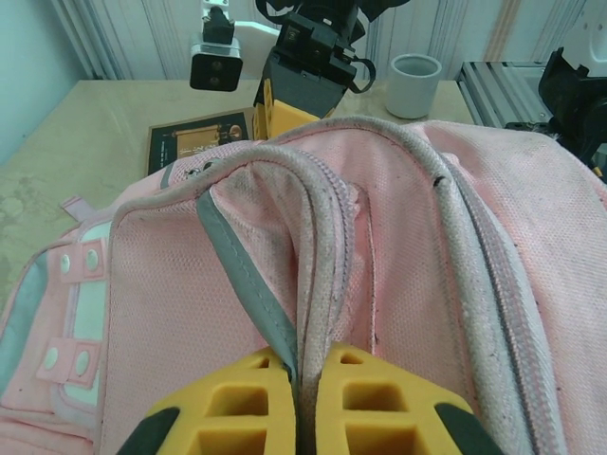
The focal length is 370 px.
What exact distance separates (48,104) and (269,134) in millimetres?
653

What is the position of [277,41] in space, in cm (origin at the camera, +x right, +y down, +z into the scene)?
(-1.7, -14.3, 28.5)

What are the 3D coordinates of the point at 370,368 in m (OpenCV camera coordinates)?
(0.015, 0.029, 0.076)

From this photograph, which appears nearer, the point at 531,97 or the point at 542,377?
the point at 542,377

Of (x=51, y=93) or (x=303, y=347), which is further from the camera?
(x=51, y=93)

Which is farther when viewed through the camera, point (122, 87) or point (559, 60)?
point (122, 87)

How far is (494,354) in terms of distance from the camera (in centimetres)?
9.6

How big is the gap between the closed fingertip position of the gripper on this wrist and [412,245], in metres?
0.053

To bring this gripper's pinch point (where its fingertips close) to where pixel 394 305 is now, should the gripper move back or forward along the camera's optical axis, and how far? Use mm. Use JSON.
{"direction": "forward", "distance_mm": 27}

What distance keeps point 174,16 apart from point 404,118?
459mm

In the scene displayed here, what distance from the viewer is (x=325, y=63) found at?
28.3 centimetres

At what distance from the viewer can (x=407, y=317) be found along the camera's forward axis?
116mm

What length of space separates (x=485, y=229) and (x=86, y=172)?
21.78 inches

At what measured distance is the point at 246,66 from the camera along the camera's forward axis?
322 mm

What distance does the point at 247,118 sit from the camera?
0.561m

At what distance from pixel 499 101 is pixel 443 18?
183mm

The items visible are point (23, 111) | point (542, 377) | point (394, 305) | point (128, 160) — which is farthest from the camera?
point (23, 111)

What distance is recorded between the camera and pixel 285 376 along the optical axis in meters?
0.073

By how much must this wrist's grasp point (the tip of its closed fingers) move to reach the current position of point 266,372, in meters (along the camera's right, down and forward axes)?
(-0.007, -0.004, -0.018)

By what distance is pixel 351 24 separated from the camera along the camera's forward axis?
0.326 metres

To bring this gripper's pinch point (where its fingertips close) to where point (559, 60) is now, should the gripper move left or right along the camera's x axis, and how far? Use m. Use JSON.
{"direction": "right", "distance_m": 0.291}

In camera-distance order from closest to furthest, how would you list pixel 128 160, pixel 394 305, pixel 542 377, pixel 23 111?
pixel 542 377
pixel 394 305
pixel 128 160
pixel 23 111

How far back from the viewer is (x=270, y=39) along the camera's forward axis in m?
0.301

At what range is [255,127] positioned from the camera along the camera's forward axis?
32.5cm

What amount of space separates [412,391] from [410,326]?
50 millimetres

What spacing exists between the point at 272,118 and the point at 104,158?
0.391m

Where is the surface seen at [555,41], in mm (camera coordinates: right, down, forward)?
(466, -335, 666)
